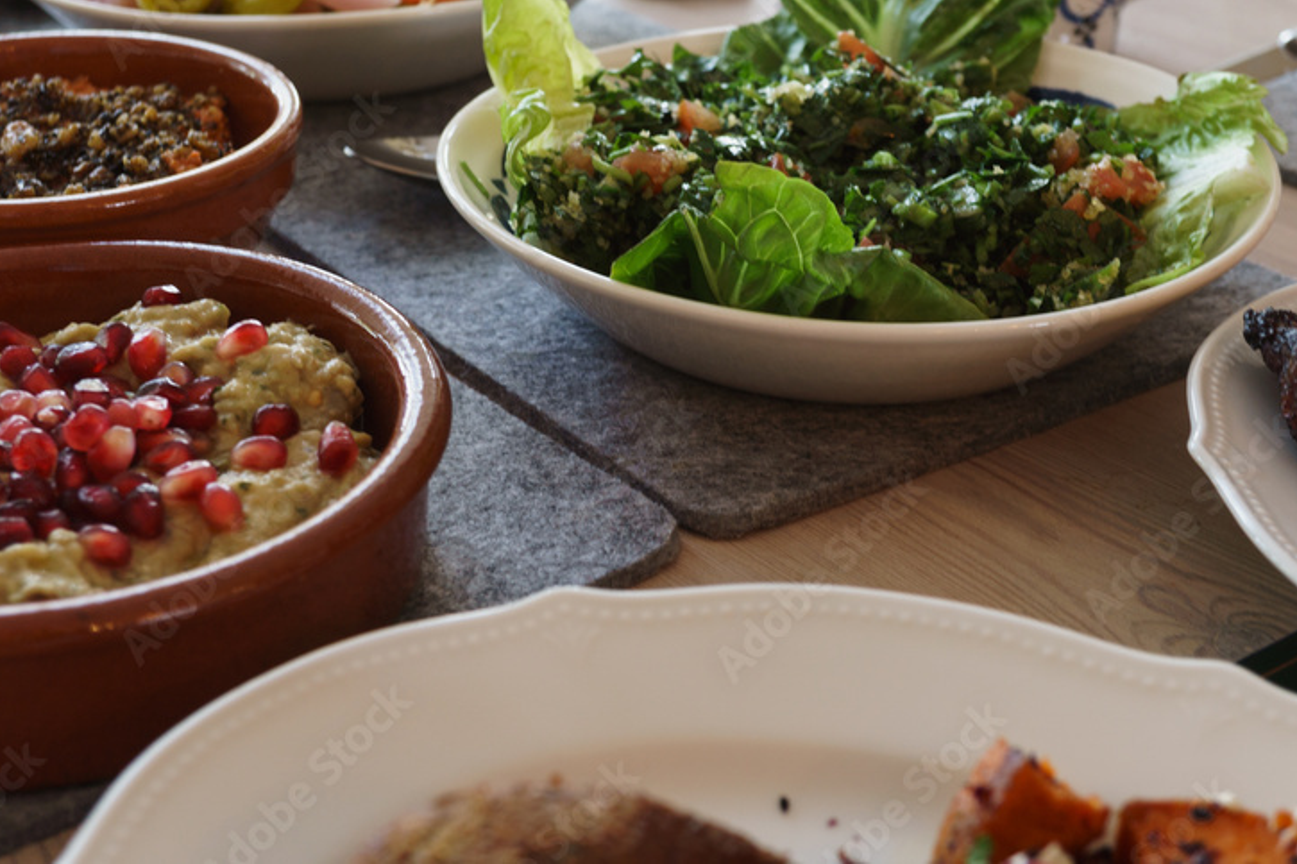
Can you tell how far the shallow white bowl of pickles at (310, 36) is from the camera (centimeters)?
~89.3 centimeters
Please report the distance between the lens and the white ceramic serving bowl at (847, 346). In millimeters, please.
~681 millimeters
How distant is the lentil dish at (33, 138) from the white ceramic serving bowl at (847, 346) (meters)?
~0.278 meters
